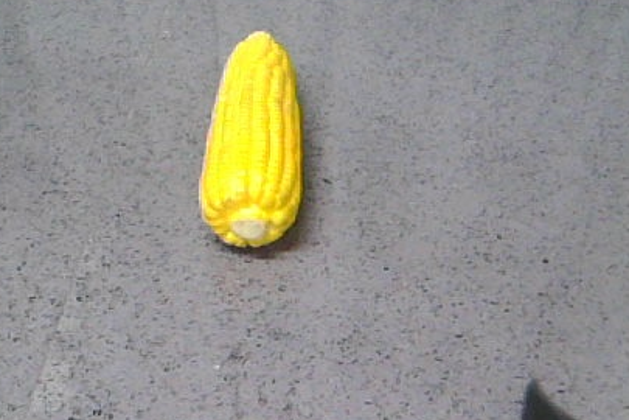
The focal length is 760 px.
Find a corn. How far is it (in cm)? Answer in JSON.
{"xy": [255, 139], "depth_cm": 39.0}
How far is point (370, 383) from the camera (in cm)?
33.9
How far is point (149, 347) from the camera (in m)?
0.349
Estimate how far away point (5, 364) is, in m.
0.340
